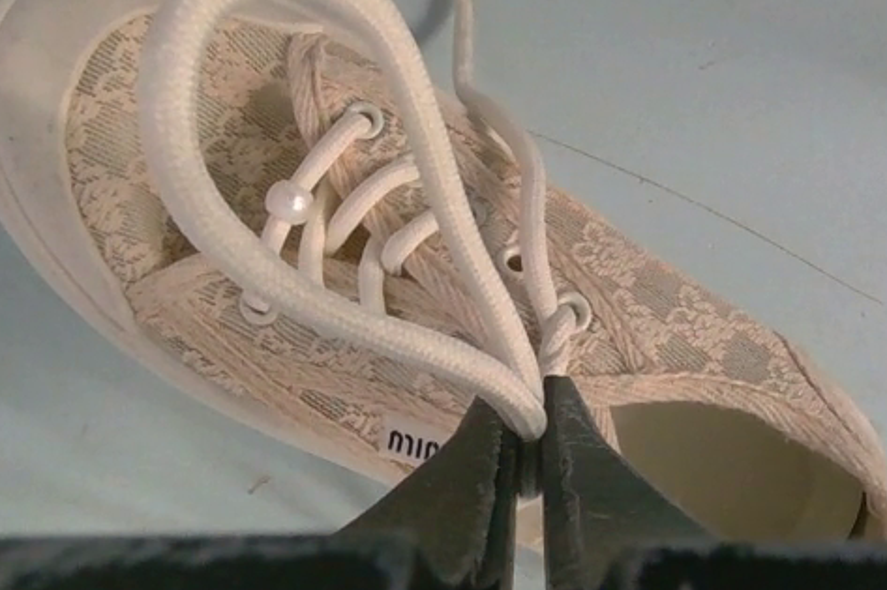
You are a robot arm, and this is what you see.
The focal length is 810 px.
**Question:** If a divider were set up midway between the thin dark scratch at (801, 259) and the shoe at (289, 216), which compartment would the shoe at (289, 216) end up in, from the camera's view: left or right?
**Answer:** left

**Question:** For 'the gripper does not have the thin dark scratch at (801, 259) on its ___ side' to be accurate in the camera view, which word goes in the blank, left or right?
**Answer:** left

